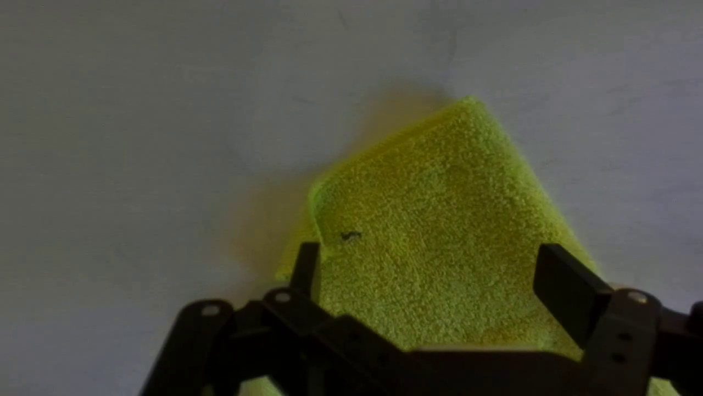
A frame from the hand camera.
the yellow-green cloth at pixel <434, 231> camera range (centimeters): 20.5
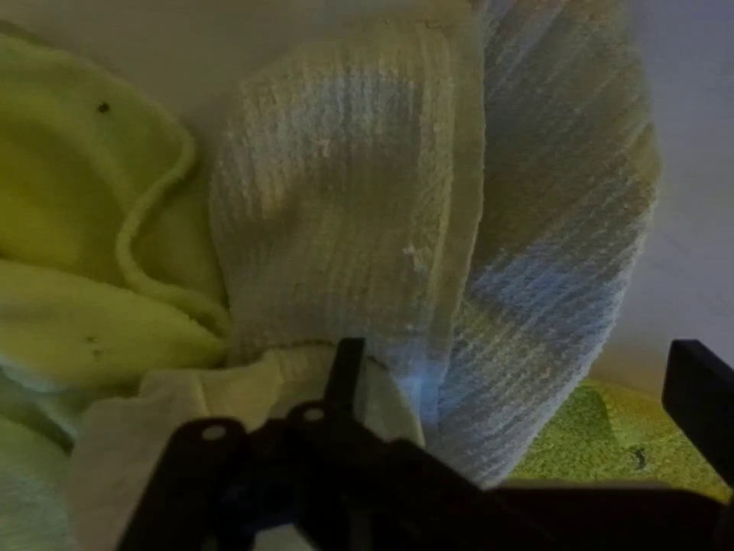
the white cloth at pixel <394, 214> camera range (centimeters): 17.2
